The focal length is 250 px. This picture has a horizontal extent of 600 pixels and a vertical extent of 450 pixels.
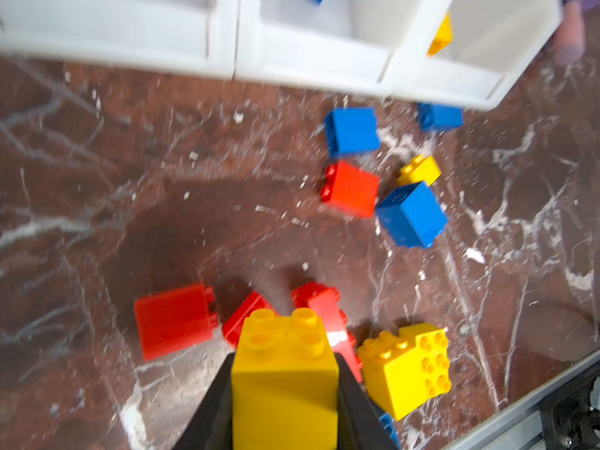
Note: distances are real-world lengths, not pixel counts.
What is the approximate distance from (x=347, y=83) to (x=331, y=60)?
2.0 cm

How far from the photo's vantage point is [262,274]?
182 mm

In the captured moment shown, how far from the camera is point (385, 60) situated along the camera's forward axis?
18.1 cm

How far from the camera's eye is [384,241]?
0.227 metres

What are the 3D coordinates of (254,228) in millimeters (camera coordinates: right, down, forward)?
(-34, 3, 182)

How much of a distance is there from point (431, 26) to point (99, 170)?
22.8 centimetres

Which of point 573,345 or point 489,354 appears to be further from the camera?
point 573,345

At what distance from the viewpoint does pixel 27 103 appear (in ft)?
0.442

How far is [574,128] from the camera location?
35.8 cm

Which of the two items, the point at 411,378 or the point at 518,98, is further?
the point at 518,98

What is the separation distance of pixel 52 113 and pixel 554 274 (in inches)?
19.58

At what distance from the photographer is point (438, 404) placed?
0.240 meters

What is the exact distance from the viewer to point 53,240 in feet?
0.447

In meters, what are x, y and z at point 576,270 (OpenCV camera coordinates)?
(0.348, 0.054, 0.339)

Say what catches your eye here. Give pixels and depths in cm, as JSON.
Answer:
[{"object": "containers", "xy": [317, 66], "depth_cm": 16.6}, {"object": "yellow lego", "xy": [284, 393], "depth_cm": 7.7}]

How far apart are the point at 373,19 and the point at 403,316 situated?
0.751 ft

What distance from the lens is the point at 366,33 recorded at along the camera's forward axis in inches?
8.14

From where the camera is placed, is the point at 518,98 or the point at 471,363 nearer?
the point at 471,363
